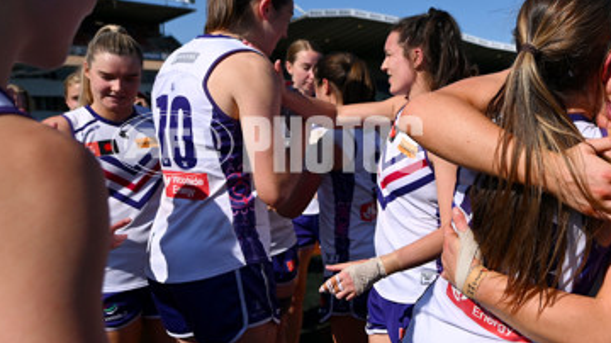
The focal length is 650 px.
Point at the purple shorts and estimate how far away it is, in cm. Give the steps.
Position in the image: (218, 304)
Edge pixels: (160, 316), (275, 294)
Size in the image = √((275 - 160)² + (316 - 294)²) = 117 px
Real size ≈ 27.7 cm
Depth = focal length · real size / size in the image = 650 · 27.7 / 117 = 153.9 cm
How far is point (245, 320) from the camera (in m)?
1.51
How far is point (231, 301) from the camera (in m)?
1.52
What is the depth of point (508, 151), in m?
1.01
